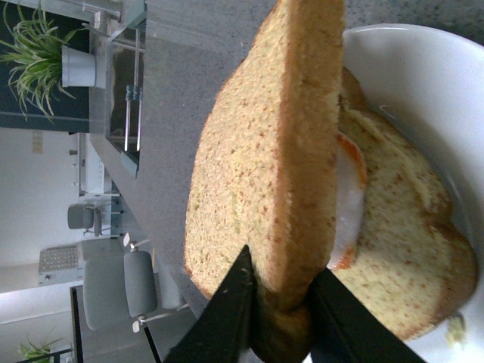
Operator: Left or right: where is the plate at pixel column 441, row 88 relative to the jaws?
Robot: right
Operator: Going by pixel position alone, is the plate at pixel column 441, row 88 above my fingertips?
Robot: yes
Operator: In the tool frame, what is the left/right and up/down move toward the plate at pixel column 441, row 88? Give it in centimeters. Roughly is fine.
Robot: 7 cm right and 4 cm up
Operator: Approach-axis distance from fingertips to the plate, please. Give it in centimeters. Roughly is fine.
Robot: approx. 5 cm
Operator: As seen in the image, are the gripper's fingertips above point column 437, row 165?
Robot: no
